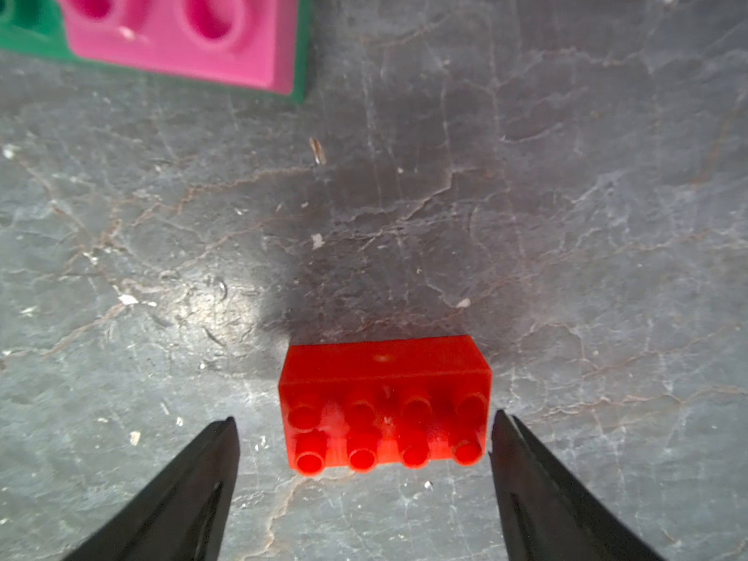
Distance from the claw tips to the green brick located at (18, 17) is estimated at 12.3 cm.
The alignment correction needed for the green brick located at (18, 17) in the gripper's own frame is 7.1 cm to the left and 10.0 cm up.
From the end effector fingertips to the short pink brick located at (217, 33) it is 9.9 cm.
